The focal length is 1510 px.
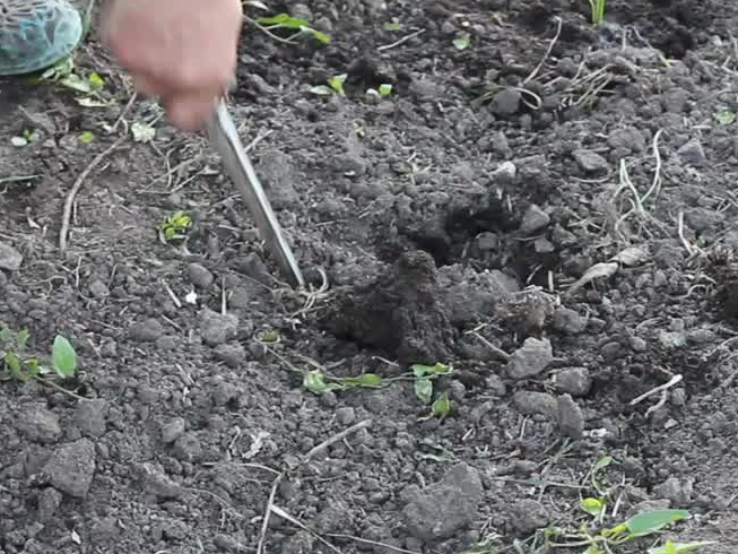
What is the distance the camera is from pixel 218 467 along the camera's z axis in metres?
2.13

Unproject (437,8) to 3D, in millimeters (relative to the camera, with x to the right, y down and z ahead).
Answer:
(133, -518, 2905)

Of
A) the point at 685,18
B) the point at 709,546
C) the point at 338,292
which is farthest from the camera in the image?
the point at 685,18

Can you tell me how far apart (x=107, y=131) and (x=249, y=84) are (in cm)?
28

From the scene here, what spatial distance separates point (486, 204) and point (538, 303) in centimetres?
27

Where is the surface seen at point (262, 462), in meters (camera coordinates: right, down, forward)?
(-0.15, 0.26, 2.15)

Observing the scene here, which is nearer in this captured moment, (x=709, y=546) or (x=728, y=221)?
(x=709, y=546)

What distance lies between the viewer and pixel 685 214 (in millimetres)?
2492

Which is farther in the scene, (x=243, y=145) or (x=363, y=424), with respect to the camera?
(x=243, y=145)

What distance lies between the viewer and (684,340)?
2.28m

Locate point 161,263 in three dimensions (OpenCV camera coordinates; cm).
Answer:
(-33, -2, 240)

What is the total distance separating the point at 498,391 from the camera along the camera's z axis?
2.24 m

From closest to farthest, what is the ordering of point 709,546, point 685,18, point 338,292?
point 709,546 → point 338,292 → point 685,18

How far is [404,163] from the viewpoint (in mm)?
2598

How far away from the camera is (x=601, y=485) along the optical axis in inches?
83.2

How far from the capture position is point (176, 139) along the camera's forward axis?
2.61m

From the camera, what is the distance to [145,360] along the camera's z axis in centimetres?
225

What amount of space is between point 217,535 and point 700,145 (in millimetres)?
1116

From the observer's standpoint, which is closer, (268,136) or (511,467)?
(511,467)

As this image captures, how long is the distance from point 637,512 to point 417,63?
107 cm

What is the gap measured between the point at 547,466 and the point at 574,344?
0.78ft

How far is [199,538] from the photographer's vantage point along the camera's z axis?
2067 millimetres

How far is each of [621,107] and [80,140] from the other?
37.3 inches
